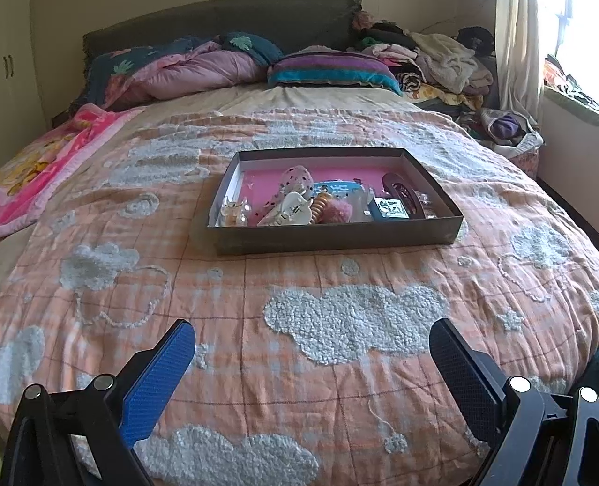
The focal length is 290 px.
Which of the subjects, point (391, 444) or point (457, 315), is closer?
point (391, 444)

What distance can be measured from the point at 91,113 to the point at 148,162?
83.4cm

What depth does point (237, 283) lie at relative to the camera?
0.292 metres

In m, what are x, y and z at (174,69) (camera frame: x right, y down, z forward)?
(-0.595, -0.812, 1.088)

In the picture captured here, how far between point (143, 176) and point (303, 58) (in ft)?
3.347

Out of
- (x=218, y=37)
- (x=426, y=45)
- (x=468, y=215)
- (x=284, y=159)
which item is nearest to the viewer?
(x=468, y=215)

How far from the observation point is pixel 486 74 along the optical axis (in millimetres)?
1362

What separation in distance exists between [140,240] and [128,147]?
45.3 centimetres

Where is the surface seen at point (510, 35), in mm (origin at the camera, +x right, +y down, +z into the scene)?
(1326, -1331, 1091)

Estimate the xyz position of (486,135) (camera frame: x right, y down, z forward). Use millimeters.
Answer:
(1038, -608, 1285)

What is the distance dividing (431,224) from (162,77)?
4.377 feet

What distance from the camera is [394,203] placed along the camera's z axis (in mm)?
325

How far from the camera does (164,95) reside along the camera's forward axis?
1.142m

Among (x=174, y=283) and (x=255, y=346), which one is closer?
(x=255, y=346)

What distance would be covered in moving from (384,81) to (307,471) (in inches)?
56.42

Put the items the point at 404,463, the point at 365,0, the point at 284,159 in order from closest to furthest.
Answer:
the point at 404,463 < the point at 284,159 < the point at 365,0

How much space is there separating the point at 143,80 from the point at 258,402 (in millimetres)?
1390

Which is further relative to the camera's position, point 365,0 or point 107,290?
point 365,0

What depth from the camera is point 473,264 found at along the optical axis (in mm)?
307

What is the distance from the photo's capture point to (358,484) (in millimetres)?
167

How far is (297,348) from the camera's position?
0.781ft

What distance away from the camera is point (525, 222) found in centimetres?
37.2

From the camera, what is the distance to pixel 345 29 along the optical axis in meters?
1.665
